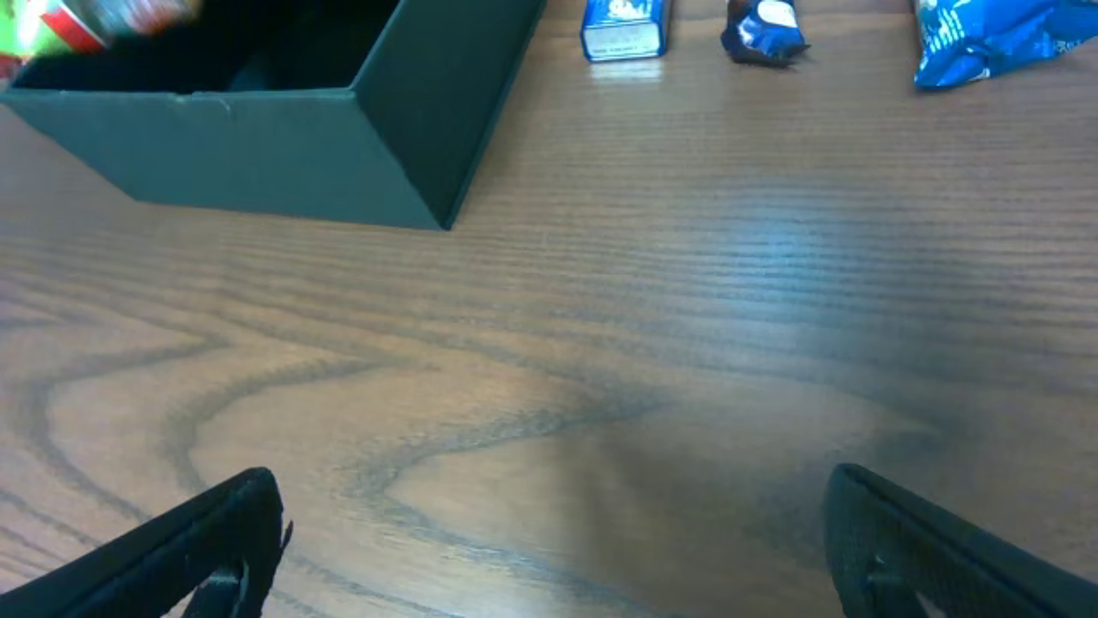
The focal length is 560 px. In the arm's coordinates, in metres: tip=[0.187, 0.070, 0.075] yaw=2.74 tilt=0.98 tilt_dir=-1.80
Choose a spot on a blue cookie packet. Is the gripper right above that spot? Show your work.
Blue cookie packet: at (760, 40)
Spot straight below the gripper: (617, 565)
Gap right in the picture ≈ 0.077 m
Gap up in the picture ≈ 0.200 m
Picture right, in the arm's axes = (cos(yaw), sin(yaw)) = (cos(2.74), sin(2.74)) = (-0.920, 0.391)
Picture up, in the arm's axes = (-sin(yaw), cos(yaw)) = (-0.391, -0.920)
Move = gap right · picture right + gap up · picture up = 0.077 · (-0.920, 0.391) + 0.200 · (-0.391, -0.920) = (-0.149, -0.154) m
New position = tip + move = (0.187, 0.070) + (-0.149, -0.154) = (0.038, -0.084) m
Distance to move = √((-0.149)² + (-0.154)²) = 0.214 m
Lined up (within 0.02 m)? 0.214 ≥ 0.02, so no
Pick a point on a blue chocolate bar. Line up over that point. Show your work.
Blue chocolate bar: at (623, 33)
Spot straight below the gripper: (617, 565)
Gap right in the picture ≈ 0.020 m
Gap up in the picture ≈ 0.228 m
Picture right, in the arm's axes = (cos(yaw), sin(yaw)) = (cos(2.74), sin(2.74)) = (-0.920, 0.391)
Picture up, in the arm's axes = (-sin(yaw), cos(yaw)) = (-0.391, -0.920)
Move = gap right · picture right + gap up · picture up = 0.020 · (-0.920, 0.391) + 0.228 · (-0.391, -0.920) = (-0.108, -0.202) m
New position = tip + move = (0.187, 0.070) + (-0.108, -0.202) = (0.079, -0.132) m
Distance to move = √((-0.108)² + (-0.202)²) = 0.229 m
Lined up before the move (within 0.02 m)? 0.229 ≥ 0.02, so no
